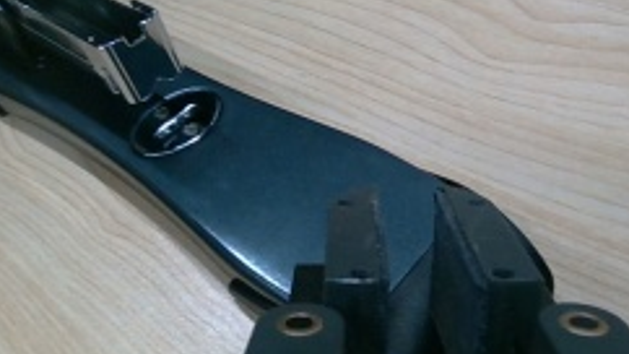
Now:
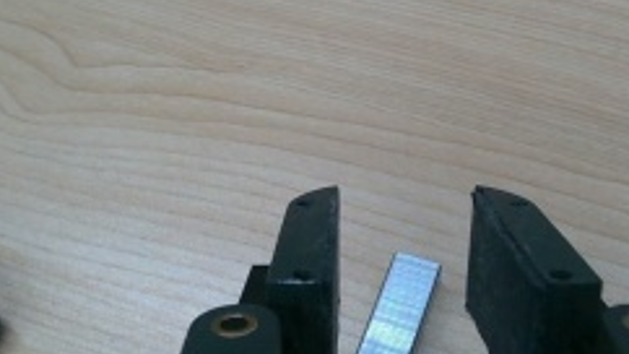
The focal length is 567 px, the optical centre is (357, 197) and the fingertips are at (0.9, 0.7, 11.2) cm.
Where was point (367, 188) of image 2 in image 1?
out of view
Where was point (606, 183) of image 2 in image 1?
out of view
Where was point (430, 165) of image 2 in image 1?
out of view
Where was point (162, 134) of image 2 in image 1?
out of view
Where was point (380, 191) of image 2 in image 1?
out of view
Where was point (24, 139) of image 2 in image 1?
[498, 85]
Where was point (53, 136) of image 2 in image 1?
[533, 86]
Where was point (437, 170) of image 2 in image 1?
out of view
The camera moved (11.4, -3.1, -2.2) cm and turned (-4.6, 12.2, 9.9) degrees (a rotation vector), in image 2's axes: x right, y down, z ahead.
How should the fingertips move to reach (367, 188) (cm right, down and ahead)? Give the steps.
In image 1: out of view, so can't triangulate
Depth ≈ 17.1 cm
Right of the camera = (x - centre x) * depth / focal length = (367 - 357) * 17.1 / 567 = 0.3 cm
Down from the camera = (y - centre y) * depth / focal length = (188 - 197) * 17.1 / 567 = -0.3 cm
From the fingertips = (right, down, depth) - fingertips = (0.3, -0.3, 17.1) - (0.9, 0.7, 11.2) = (-0.6, -1.0, 5.9) cm
Would the fingertips close on that exact spot? no
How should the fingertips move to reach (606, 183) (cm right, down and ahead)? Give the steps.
In image 1: out of view, so can't triangulate
Depth ≈ 16.4 cm
Right of the camera = (x - centre x) * depth / focal length = (606 - 357) * 16.4 / 567 = 7.2 cm
Down from the camera = (y - centre y) * depth / focal length = (183 - 197) * 16.4 / 567 = -0.4 cm
From the fingertips = (right, down, depth) - fingertips = (7.2, -0.4, 16.4) - (0.9, 0.7, 11.2) = (6.3, -1.1, 5.2) cm
Would the fingertips close on that exact spot? no
